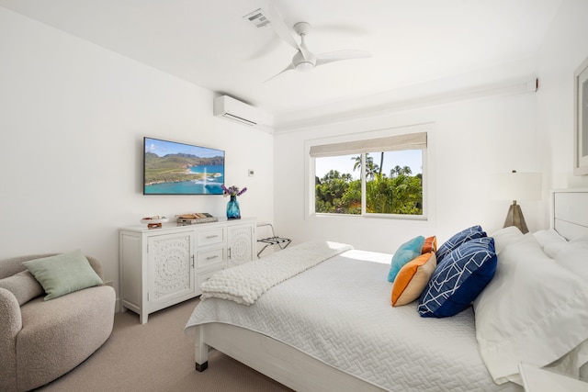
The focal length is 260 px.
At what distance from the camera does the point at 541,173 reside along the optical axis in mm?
2471

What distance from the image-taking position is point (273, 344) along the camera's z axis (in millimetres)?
1468

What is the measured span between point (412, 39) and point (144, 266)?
10.7 ft

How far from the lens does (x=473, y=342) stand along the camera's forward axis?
1.06m

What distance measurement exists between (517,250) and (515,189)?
1.39 metres

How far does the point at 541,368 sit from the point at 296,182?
3.74 m

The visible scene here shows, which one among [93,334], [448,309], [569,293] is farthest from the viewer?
[93,334]

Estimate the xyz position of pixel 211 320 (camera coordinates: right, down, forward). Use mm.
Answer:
(-545, 828, 1703)

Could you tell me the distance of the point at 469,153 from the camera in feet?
10.0

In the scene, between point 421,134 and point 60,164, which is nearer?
point 60,164

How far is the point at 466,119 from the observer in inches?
121

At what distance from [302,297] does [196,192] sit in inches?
92.7

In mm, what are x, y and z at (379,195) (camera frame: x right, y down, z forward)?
(1263, -14, 3781)

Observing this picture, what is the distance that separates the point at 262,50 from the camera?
8.43ft

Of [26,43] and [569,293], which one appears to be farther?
[26,43]

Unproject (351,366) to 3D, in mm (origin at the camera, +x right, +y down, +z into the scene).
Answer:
(268, 797, 1199)

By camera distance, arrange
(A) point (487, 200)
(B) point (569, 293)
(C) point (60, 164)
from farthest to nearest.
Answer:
(A) point (487, 200) > (C) point (60, 164) > (B) point (569, 293)

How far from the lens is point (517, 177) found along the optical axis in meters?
2.35

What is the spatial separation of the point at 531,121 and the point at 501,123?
9.9 inches

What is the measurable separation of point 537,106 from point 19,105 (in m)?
4.78

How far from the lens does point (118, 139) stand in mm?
2658

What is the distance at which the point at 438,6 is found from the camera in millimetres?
1976

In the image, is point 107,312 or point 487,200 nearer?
point 107,312
